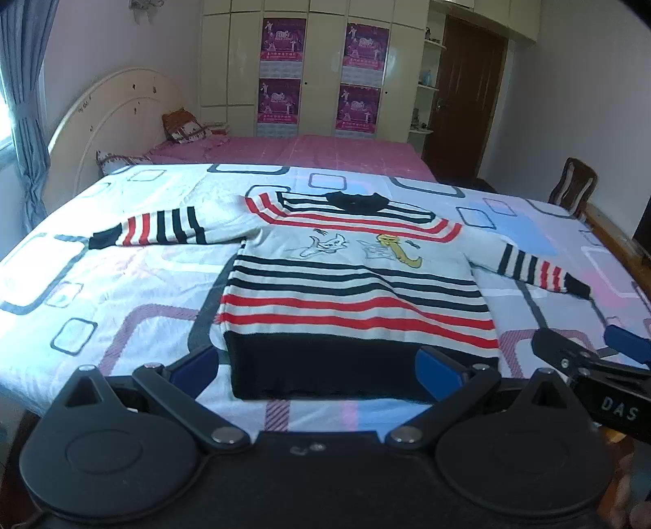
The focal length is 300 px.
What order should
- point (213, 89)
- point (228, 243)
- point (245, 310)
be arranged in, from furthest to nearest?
point (213, 89) → point (228, 243) → point (245, 310)

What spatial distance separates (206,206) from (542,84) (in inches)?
128.83

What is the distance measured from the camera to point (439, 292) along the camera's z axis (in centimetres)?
47.5

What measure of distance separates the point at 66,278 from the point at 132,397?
0.517 metres

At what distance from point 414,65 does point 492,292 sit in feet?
8.790

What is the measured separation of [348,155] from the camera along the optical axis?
70.26 inches

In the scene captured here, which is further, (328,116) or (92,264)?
(328,116)

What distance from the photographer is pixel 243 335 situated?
1.211 ft

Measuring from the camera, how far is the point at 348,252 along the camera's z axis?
0.547 metres

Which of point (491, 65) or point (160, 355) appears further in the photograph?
point (491, 65)

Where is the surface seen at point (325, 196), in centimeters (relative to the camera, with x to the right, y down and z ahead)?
(1.7, -19.8, 72.9)

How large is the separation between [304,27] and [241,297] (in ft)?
8.878

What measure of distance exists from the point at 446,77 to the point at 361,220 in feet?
10.141

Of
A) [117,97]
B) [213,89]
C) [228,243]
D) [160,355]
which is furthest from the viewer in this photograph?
[213,89]

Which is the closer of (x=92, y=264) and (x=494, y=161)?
(x=92, y=264)

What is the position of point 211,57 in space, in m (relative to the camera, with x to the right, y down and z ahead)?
(-0.979, -2.008, 2.097)

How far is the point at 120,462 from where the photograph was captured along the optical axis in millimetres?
42

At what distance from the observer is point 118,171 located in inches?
31.61

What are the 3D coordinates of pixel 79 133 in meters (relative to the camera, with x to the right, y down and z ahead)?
(-1.094, -0.655, 0.933)

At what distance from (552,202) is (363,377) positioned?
2.754 meters

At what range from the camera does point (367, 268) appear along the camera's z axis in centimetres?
51.3

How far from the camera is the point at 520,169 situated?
2.521m

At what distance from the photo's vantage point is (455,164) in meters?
3.215
